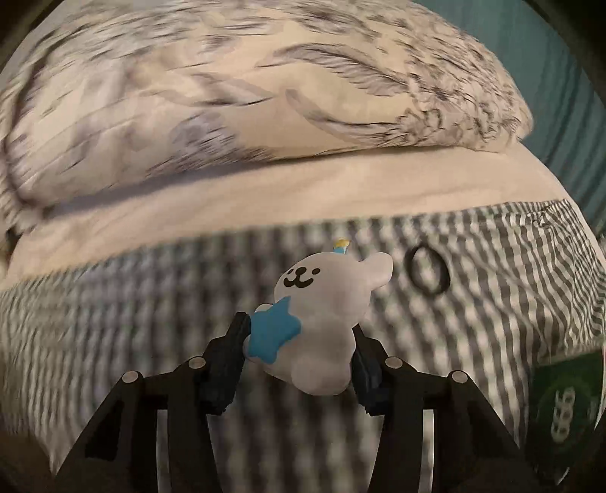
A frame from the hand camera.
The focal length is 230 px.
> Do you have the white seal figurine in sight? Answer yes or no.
yes
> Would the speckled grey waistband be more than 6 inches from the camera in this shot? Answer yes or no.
There isn't a speckled grey waistband in this view.
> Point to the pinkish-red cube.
There isn't a pinkish-red cube in this view.
